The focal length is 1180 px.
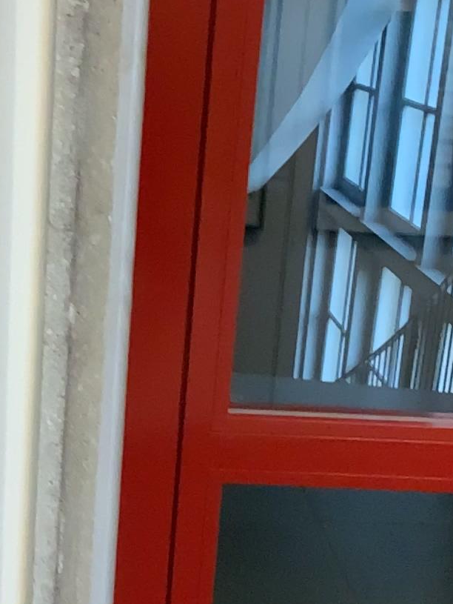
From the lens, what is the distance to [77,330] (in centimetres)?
136

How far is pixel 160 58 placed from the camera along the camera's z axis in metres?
1.37

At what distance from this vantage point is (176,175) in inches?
55.4

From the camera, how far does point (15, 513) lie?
4.69 feet

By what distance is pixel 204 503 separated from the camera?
154 centimetres

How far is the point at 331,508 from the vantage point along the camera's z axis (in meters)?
3.87

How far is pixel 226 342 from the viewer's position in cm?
153

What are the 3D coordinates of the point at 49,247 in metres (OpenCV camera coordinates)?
(-0.20, -0.06, 1.34)

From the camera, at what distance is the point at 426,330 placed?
14.4 ft

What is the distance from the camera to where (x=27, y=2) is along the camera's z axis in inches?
50.3
